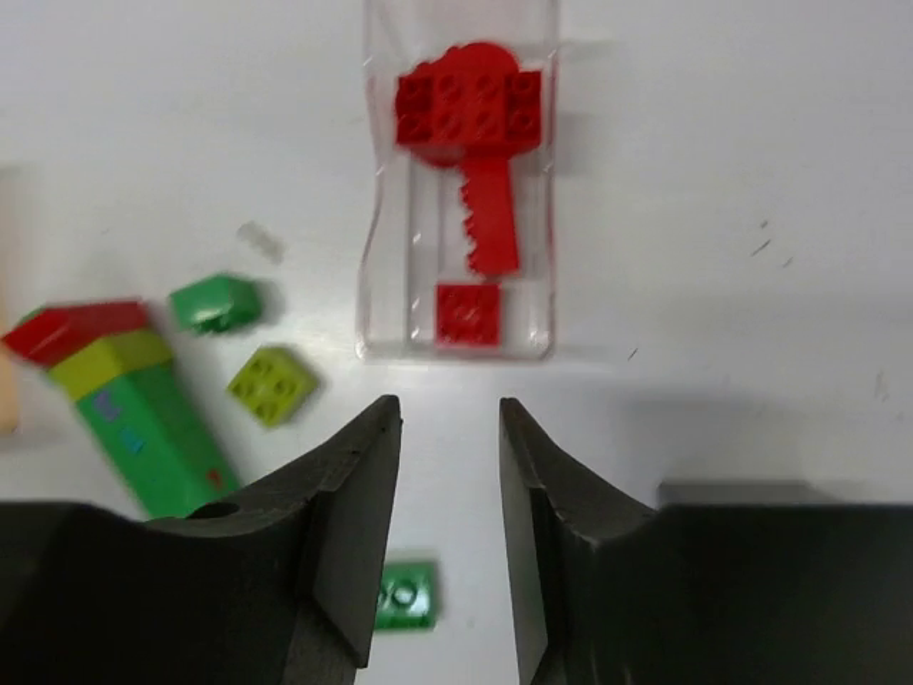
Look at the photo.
The span of the lime brick at pixel (116, 356) from edge to edge is 2.0 cm.
From where the picture was taken, the lime brick at pixel (116, 356) is about 26.2 cm away.
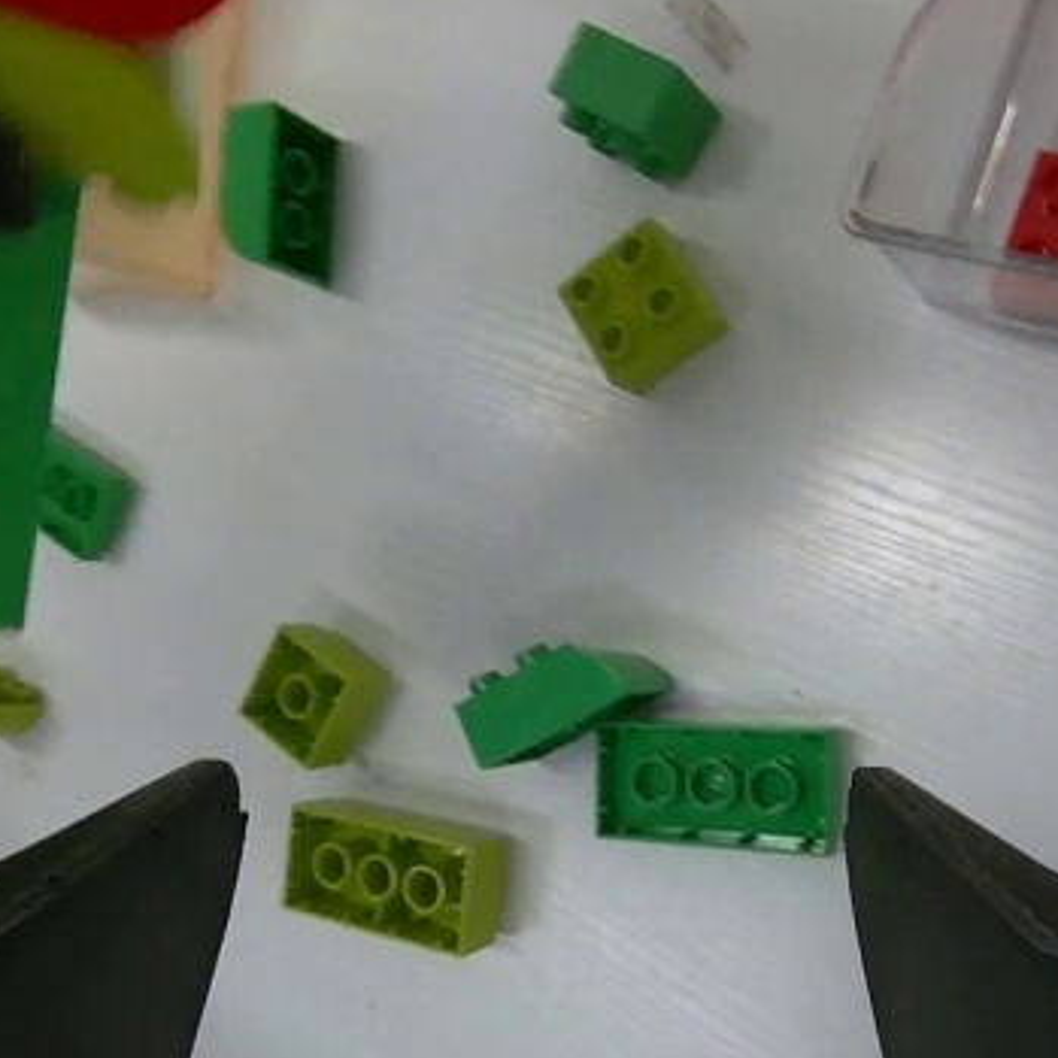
The span of the green brick at pixel (398, 874) from edge to edge is 3.6 cm.
From where the picture was taken, the green brick at pixel (398, 874) is about 33.6 cm away.
